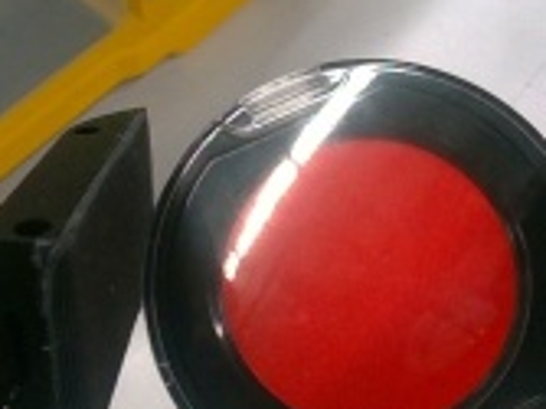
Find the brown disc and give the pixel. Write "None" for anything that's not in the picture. None
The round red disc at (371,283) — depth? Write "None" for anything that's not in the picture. 88 mm.
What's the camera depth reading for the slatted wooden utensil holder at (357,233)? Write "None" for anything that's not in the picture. None
